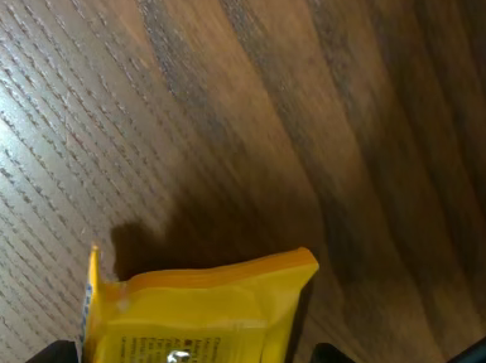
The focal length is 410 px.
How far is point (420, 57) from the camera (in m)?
0.10
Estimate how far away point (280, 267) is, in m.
0.10
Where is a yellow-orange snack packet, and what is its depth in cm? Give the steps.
Location: (188, 327)
Opposite edges: (83, 346), (285, 346)
Apparent size = 285 − 83 = 202 px
True size ≈ 5.0 cm
Depth = focal length × true size / apparent size = 410 × 5.0 / 202 = 10.1 cm
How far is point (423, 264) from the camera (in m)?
0.12
